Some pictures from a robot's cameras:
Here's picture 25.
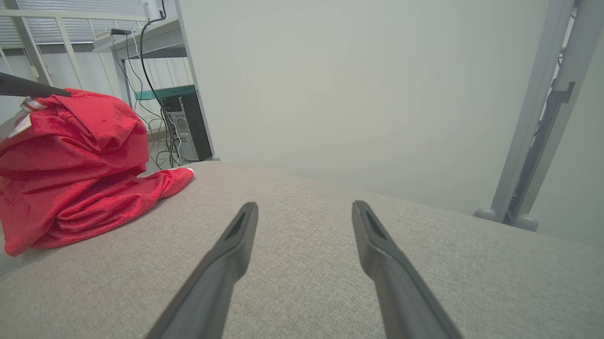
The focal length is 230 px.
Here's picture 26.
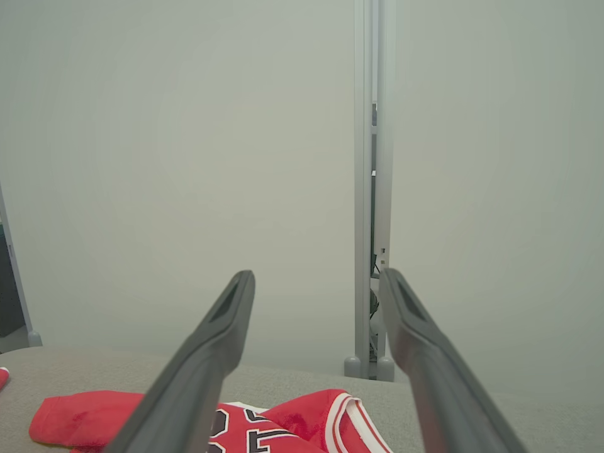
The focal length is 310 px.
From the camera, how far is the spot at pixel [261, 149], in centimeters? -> 67.1
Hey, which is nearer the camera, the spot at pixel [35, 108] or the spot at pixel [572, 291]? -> spot at pixel [572, 291]
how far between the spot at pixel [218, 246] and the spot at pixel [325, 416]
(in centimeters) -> 49.2
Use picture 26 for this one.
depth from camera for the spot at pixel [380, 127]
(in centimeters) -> 61.8
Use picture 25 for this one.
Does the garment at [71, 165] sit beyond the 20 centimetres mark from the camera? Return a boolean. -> true
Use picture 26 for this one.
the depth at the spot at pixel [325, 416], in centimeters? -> 31.3
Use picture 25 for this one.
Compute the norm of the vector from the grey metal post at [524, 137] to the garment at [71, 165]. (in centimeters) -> 70.0
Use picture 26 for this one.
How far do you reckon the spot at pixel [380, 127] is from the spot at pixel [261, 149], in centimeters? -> 25.2
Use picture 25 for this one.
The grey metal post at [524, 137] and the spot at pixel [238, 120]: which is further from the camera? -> spot at pixel [238, 120]
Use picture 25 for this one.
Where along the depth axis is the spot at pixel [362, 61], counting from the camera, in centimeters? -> 52.8
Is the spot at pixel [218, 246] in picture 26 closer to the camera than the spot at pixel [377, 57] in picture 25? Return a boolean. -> false
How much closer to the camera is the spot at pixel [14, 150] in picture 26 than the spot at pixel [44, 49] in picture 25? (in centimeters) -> 54.9
